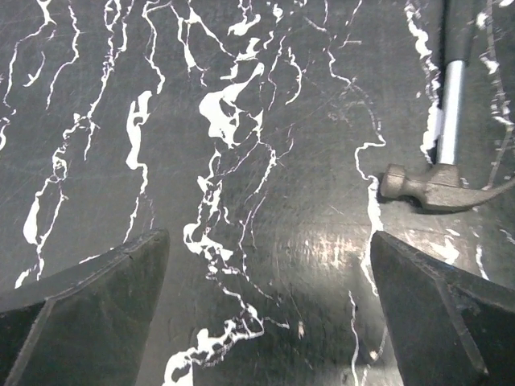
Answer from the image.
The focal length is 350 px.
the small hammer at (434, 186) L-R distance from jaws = 8.2 centimeters to the right
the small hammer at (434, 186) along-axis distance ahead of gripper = 3.1 centimeters
